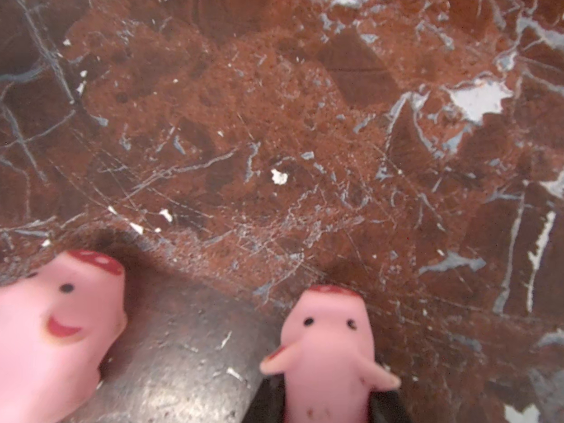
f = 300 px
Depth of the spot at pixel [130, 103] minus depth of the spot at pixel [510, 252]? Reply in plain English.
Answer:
30 millimetres, approximately.
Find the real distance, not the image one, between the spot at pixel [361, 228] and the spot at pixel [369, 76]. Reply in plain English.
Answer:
Close to 54 millimetres.
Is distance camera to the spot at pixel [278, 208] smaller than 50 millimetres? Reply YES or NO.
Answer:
NO
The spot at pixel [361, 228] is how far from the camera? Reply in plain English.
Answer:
It's 104 millimetres away.
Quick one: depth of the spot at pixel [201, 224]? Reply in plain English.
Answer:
Roughly 114 millimetres from the viewpoint.
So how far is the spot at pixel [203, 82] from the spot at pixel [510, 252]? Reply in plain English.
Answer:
125 millimetres
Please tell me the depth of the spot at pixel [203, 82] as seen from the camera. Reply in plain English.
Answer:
It's roughly 121 millimetres from the lens.
